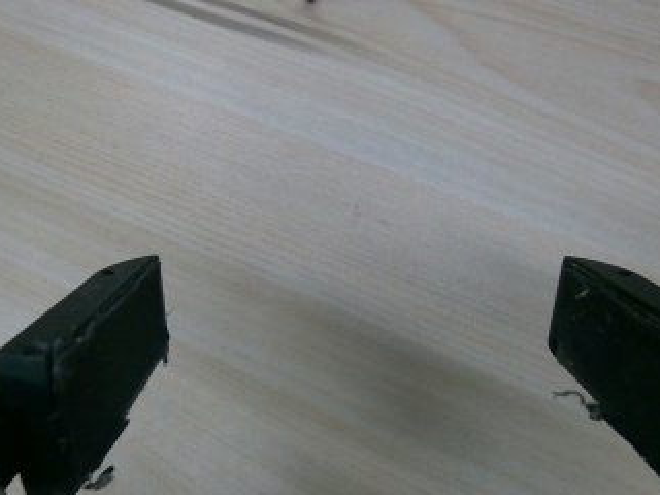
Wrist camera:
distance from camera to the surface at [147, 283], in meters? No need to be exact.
The surface at [147, 283] sits about 0.09 m away.

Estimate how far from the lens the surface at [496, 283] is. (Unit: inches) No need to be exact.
About 6 in.

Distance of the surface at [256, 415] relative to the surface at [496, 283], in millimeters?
~87 mm

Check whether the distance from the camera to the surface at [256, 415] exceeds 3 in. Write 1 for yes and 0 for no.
1

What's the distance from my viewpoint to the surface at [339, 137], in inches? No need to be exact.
That's 6 in.

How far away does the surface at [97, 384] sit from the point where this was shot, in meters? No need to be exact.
About 0.07 m.

